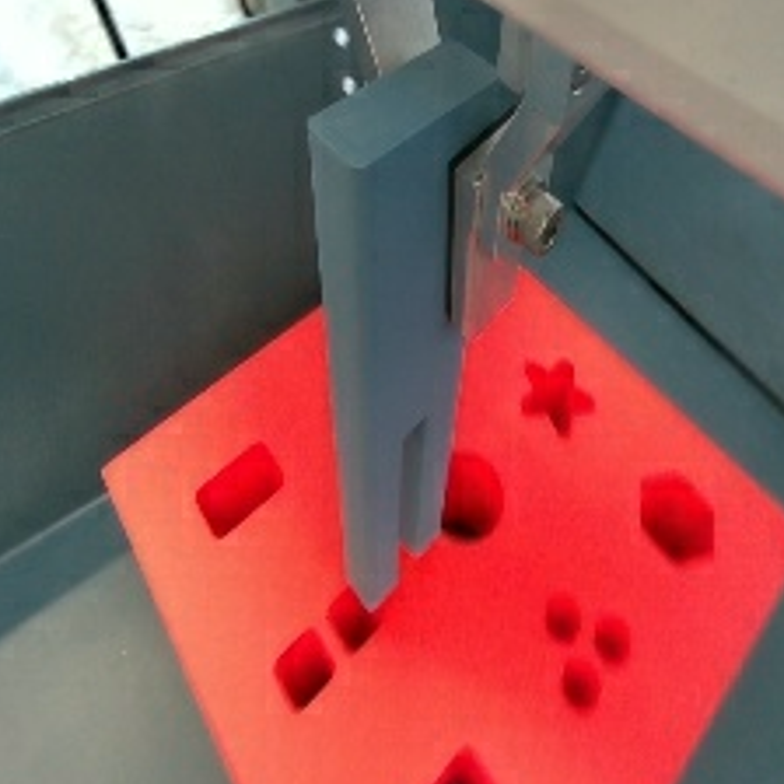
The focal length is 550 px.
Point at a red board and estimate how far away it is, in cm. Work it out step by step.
Pixel: (603, 575)
Endpoints: (193, 691), (731, 461)
Apparent size = √((731 − 193)² + (691 − 461)²) = 585 px
Physical size ≈ 24.6 cm
Distance = focal length × physical size / apparent size = 550 × 24.6 / 585 = 23.1 cm
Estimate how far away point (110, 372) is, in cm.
27.8
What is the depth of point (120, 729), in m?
0.240
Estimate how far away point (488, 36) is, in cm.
33.6
